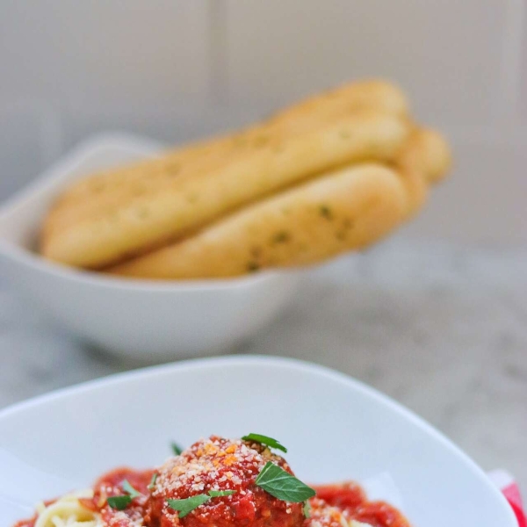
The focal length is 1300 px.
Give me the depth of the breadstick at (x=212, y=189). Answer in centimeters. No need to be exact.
It's 55 centimeters away.
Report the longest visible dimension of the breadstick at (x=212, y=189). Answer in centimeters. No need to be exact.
Looks like 16 centimeters.
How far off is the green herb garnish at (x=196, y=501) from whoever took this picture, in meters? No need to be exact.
Somewhere near 0.40 meters.
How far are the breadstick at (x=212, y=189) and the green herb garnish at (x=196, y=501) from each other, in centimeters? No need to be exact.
The distance is about 18 centimeters.
